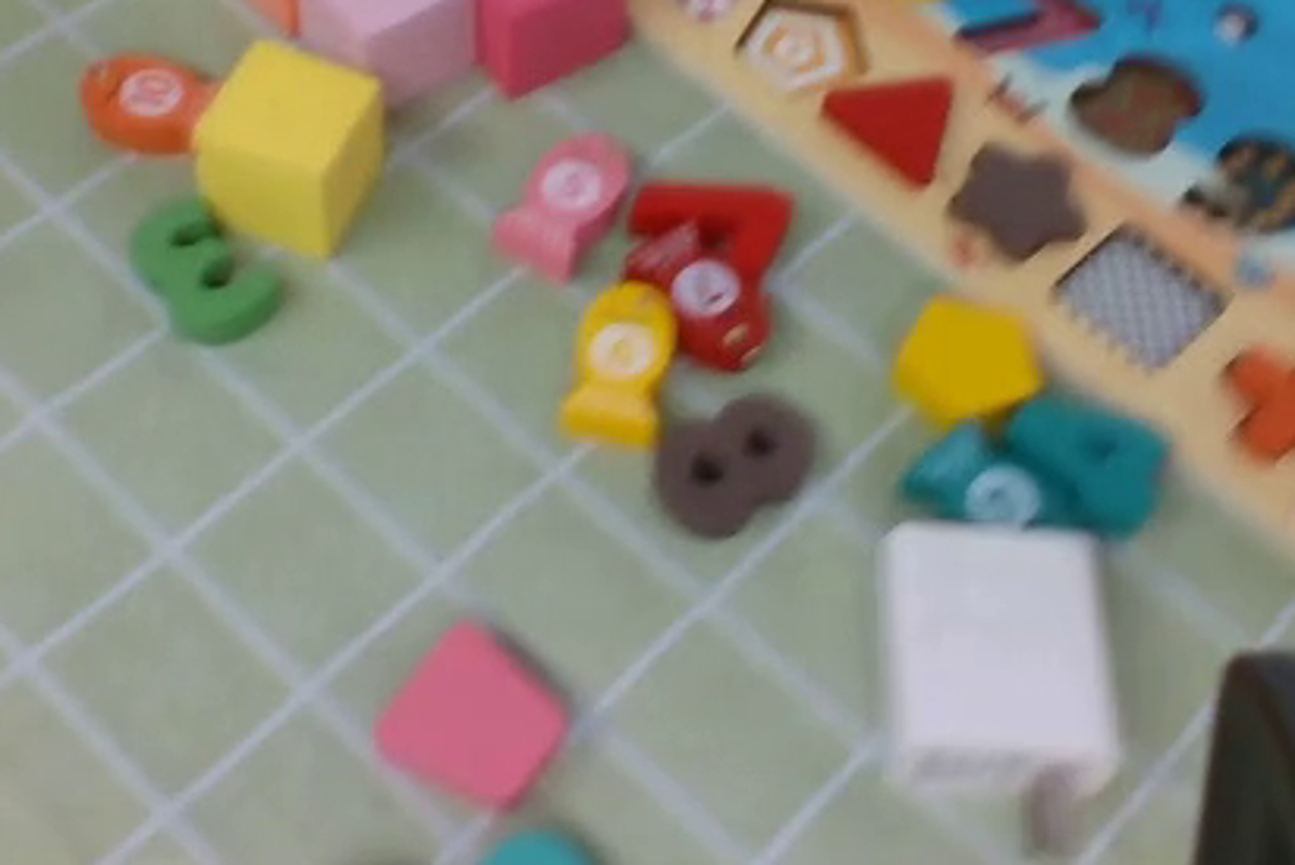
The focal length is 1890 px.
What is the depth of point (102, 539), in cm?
43.7
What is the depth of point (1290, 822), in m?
0.09
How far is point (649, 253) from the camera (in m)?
0.47
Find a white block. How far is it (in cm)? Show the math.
Pixel: (997, 662)
Edge pixels: (1001, 530), (1001, 791)
Size in the image = 791 - 530 = 261 px
Physical size ≈ 5.6 cm
Depth = focal length × physical size / size in the image = 1890 × 5.6 / 261 = 40.6 cm
